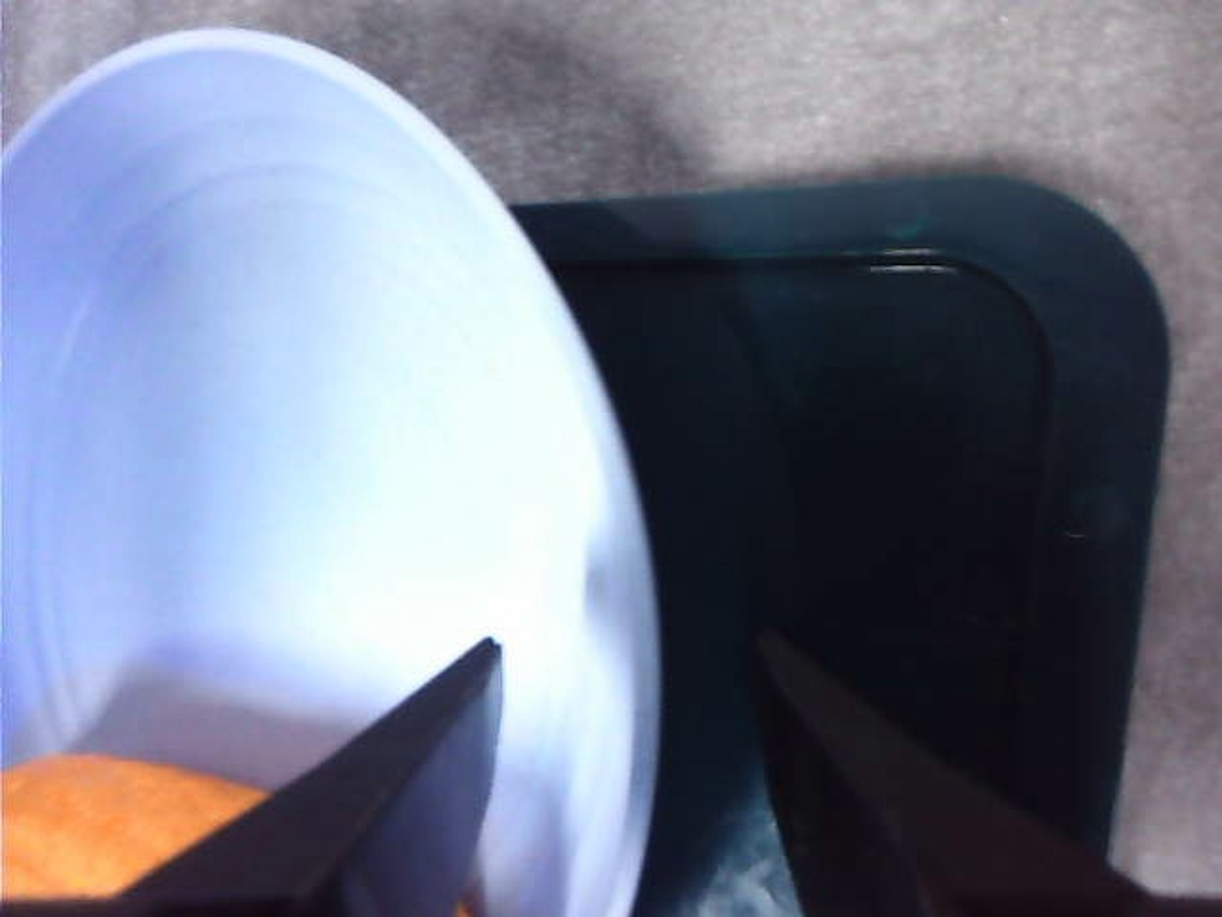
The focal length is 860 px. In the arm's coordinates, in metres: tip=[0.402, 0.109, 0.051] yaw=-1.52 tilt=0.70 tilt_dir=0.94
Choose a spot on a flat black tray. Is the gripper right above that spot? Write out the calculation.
Flat black tray: pixel (917, 480)
Going straight down, the gripper lands at: (633, 662)
Error right in the image ≈ 0.035 m
Error up in the image ≈ 0.026 m
Image right, in the arm's axes = (cos(yaw), sin(yaw)) = (cos(-1.52), sin(-1.52)) = (0.051, -0.999)
Image up, in the arm's axes = (-sin(yaw), cos(yaw)) = (0.999, 0.051)
Move = error right × image right + error up × image up = 0.035 × (0.051, -0.999) + 0.026 × (0.999, 0.051) = (0.028, -0.034) m
Goal = tip + move = (0.402, 0.109) + (0.028, -0.034) = (0.430, 0.075) m
Distance to move = √(0.028² + (-0.034)²) = 0.044 m
Lined up (within 0.02 m)? 0.044 ≥ 0.02, so no
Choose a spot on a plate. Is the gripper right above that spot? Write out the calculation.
Plate: pixel (289, 383)
Going straight down, the gripper lands at: (633, 662)
Error right in the image ≈ -0.085 m
Error up in the image ≈ 0.045 m
Image right, in the arm's axes = (cos(yaw), sin(yaw)) = (cos(-1.52), sin(-1.52)) = (0.051, -0.999)
Image up, in the arm's axes = (-sin(yaw), cos(yaw)) = (0.999, 0.051)
Move = error right × image right + error up × image up = -0.085 × (0.051, -0.999) + 0.045 × (0.999, 0.051) = (0.041, 0.087) m
Goal = tip + move = (0.402, 0.109) + (0.041, 0.087) = (0.443, 0.196) m
Distance to move = √(0.041² + 0.087²) = 0.096 m
Lined up (within 0.02 m)? 0.096 ≥ 0.02, so no
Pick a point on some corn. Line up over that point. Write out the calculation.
Corn: pixel (96, 824)
Going straight down, the gripper lands at: (633, 662)
Error right in the image ≈ -0.097 m
Error up in the image ≈ -0.037 m
Image right, in the arm's axes = (cos(yaw), sin(yaw)) = (cos(-1.52), sin(-1.52)) = (0.051, -0.999)
Image up, in the arm's axes = (-sin(yaw), cos(yaw)) = (0.999, 0.051)
Move = error right × image right + error up × image up = -0.097 × (0.051, -0.999) + (-0.037) × (0.999, 0.051) = (-0.042, 0.095) m
Goal = tip + move = (0.402, 0.109) + (-0.042, 0.095) = (0.360, 0.204) m
Distance to move = √((-0.042)² + 0.095²) = 0.104 m
Already lined up (within 0.02 m)? 0.104 ≥ 0.02, so no
